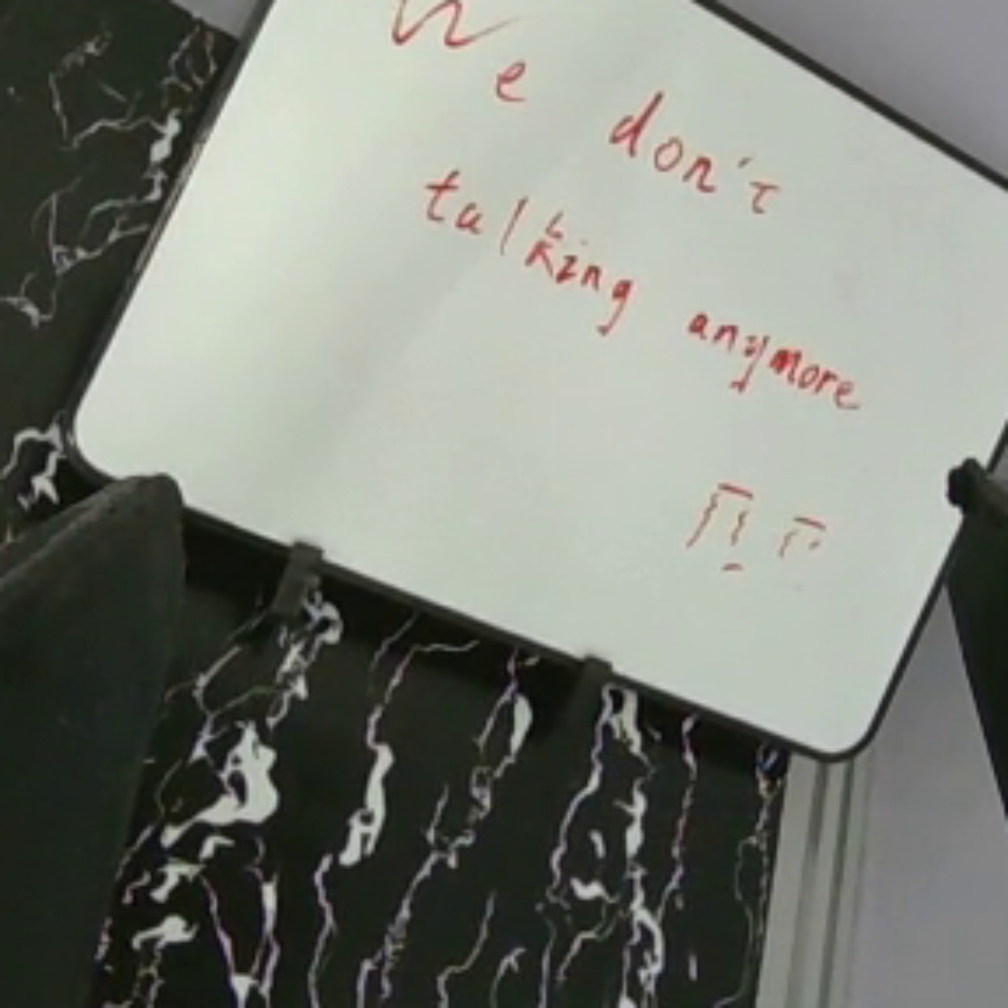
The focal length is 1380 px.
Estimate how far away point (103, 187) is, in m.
0.650
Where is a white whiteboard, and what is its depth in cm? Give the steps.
Position in the image: (600, 379)
Edge pixels: (454, 611), (729, 17)
Apparent size = sqrt((729 - 454)^2 + (611 - 17)^2) = 655 px
True size ≈ 29.1 cm
Distance = focal length * true size / apparent size = 1380 * 29.1 / 655 = 61.3 cm
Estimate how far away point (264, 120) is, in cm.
55.6
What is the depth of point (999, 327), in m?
0.679
